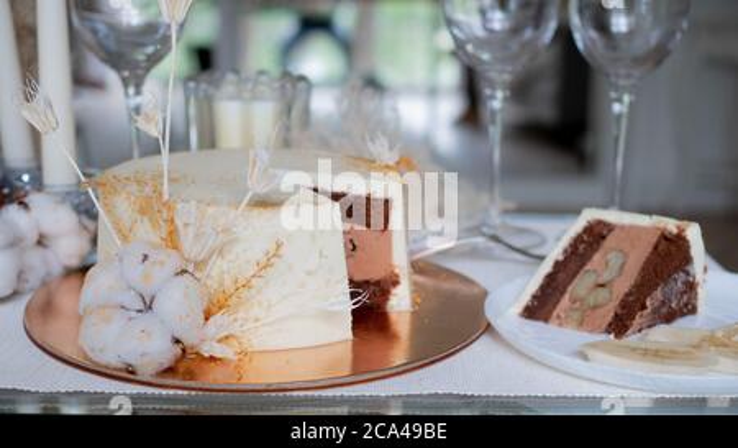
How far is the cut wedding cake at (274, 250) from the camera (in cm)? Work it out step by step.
Opposite edges: (108, 169), (413, 169)
Real size ≈ 17.8 cm
Apparent size = 413 − 108 = 305 px
Focal length ≈ 1660 px
Distance = focal length × real size / apparent size = 1660 × 17.8 / 305 = 96.9 cm
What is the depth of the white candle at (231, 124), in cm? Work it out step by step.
Opposite edges: (229, 99), (229, 148)
Real size ≈ 3.6 cm
Apparent size = 148 − 99 = 49 px
Distance = focal length × real size / apparent size = 1660 × 3.6 / 49 = 122.0 cm
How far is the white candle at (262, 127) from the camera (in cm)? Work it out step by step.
Opposite edges: (263, 100), (263, 148)
Real size ≈ 3.5 cm
Apparent size = 148 − 100 = 48 px
Distance = focal length × real size / apparent size = 1660 × 3.5 / 48 = 121.0 cm
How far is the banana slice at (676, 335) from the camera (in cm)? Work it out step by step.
Opposite edges: (643, 332), (705, 337)
Real size ≈ 3.6 cm
Apparent size = √((705 − 643)² + (337 − 332)²) = 62 px
Distance = focal length × real size / apparent size = 1660 × 3.6 / 62 = 96.4 cm
